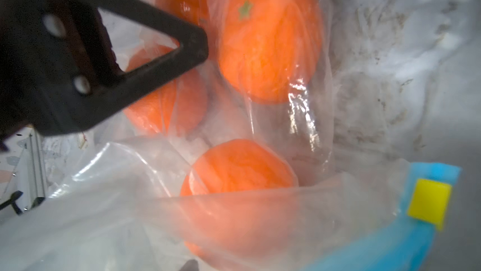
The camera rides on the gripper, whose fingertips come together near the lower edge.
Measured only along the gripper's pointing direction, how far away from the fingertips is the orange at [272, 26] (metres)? approx. 0.059 meters
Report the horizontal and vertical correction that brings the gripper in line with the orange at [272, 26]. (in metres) right by 0.003 meters; up by 0.103 meters
